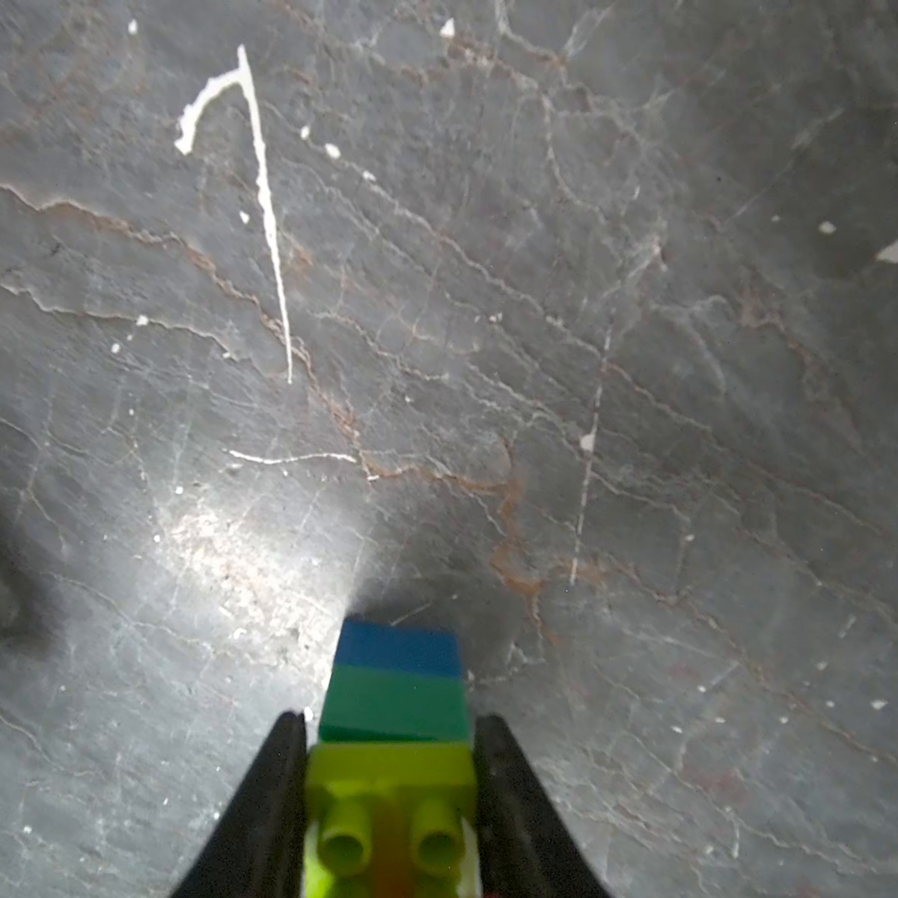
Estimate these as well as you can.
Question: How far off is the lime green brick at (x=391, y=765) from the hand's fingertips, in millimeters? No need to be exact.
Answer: 12 millimeters

